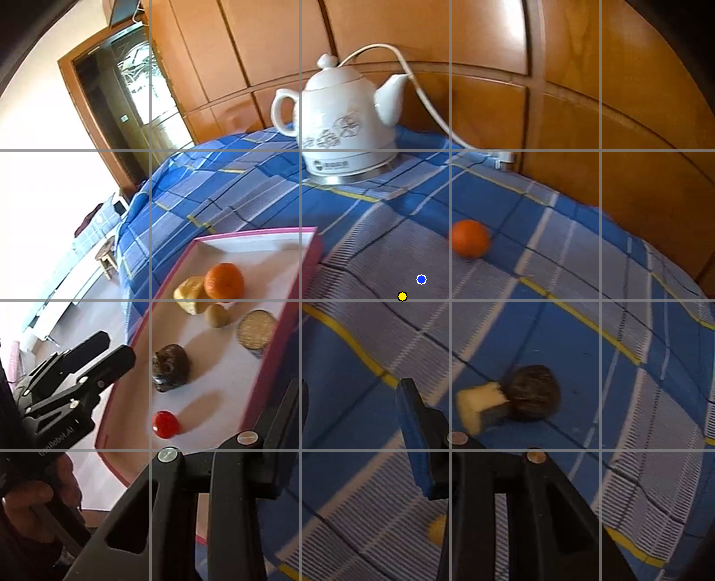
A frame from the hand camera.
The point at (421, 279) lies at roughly 10 inches from the camera.
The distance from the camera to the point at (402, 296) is 9 inches.
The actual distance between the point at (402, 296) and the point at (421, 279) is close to 1 inch.
